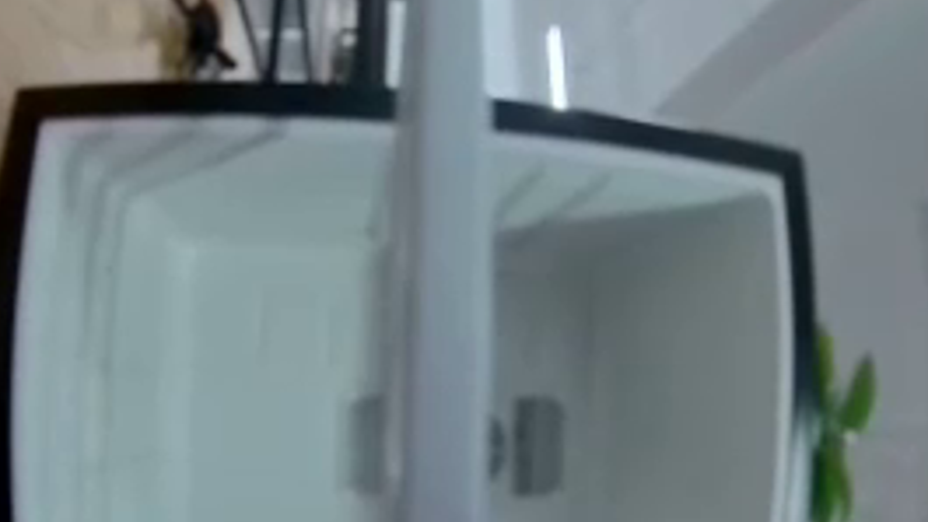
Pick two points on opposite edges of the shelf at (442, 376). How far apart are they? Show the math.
True size ≈ 1.3 cm
Edges: (398, 375), (489, 378)
Apparent size = √((489 - 398)² + (378 - 375)²) = 91 px
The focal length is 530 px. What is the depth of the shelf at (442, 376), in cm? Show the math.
Depth = focal length · true size / apparent size = 530 · 1.3 / 91 = 7.6 cm
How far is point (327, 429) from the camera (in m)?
0.432
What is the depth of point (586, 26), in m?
3.579
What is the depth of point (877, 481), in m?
1.746
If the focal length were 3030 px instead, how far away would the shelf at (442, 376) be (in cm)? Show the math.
Depth = focal length · true size / apparent size = 3030 · 1.3 / 91 = 43.3 cm
